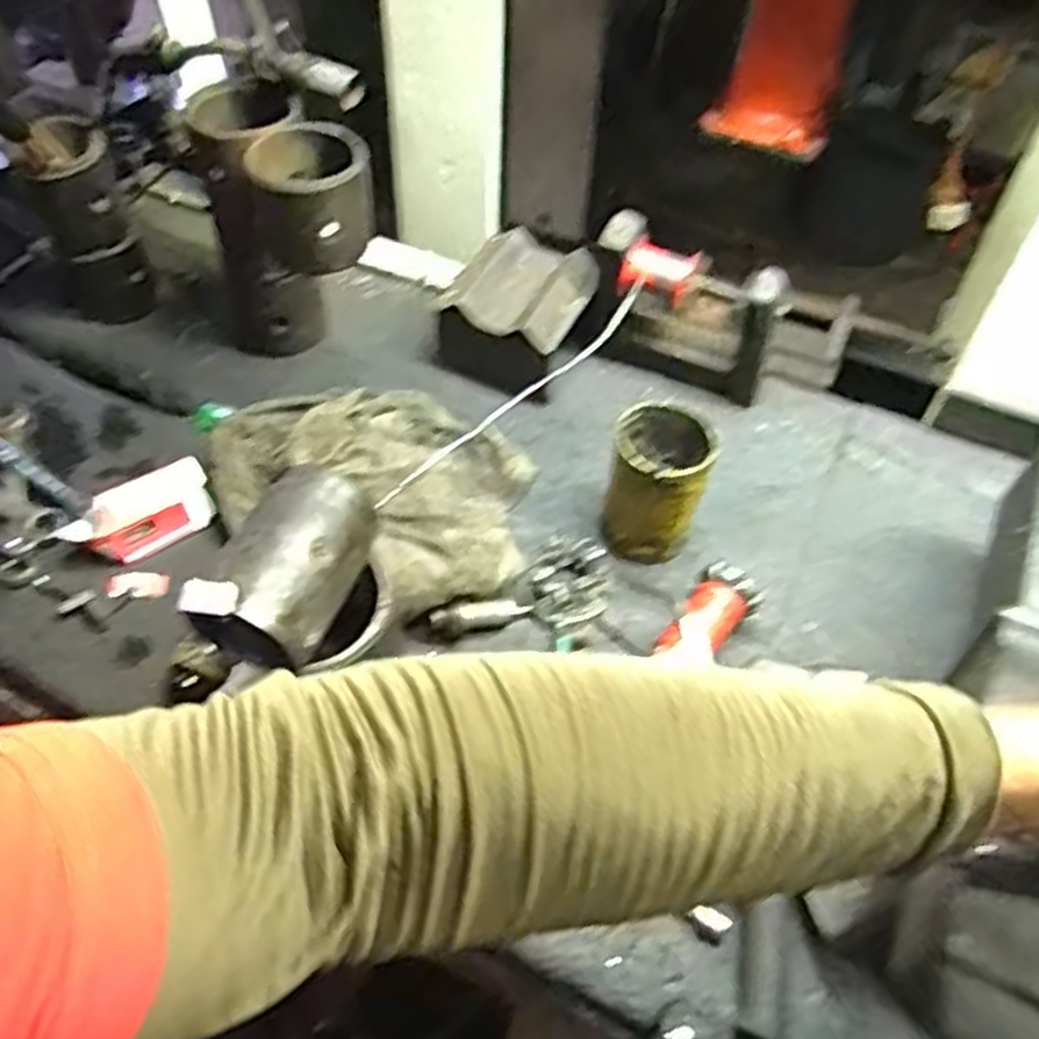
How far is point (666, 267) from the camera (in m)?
0.767
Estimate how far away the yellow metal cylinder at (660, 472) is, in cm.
72.0
